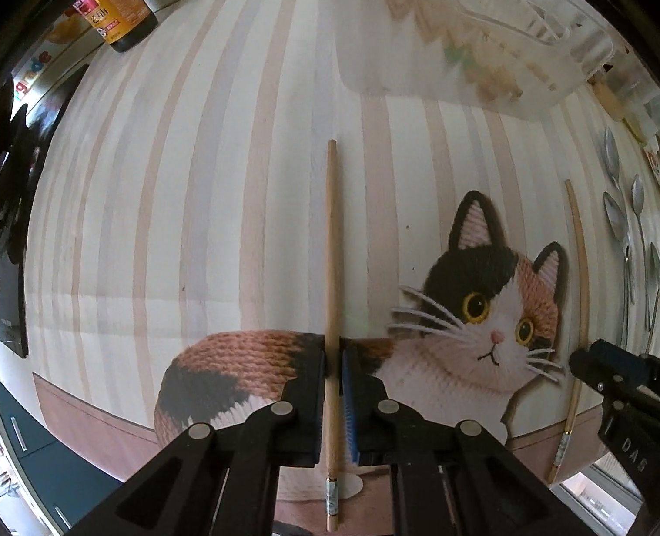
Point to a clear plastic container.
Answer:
(471, 47)

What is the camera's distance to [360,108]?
135 millimetres

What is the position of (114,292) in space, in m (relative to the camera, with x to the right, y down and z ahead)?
(-0.140, 0.013, 0.132)

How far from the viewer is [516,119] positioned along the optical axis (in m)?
0.132

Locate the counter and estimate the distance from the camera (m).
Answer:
(224, 186), 0.134 m

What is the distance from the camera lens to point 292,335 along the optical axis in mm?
126

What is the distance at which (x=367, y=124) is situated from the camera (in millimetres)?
134

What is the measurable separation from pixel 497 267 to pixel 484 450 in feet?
0.336

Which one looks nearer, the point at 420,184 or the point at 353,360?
the point at 353,360

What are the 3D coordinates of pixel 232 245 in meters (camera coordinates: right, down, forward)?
(-0.050, -0.012, 0.131)

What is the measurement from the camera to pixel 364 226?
0.424 feet

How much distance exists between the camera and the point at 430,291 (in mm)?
125

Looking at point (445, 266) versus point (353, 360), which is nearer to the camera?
point (353, 360)

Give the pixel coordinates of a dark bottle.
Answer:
[119, 16]

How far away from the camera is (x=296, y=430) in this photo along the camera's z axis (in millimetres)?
65

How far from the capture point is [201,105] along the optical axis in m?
0.141

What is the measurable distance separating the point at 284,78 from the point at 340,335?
15.9 cm

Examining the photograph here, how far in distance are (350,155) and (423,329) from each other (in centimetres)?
9.6

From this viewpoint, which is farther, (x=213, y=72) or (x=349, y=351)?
(x=213, y=72)

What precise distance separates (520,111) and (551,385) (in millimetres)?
191
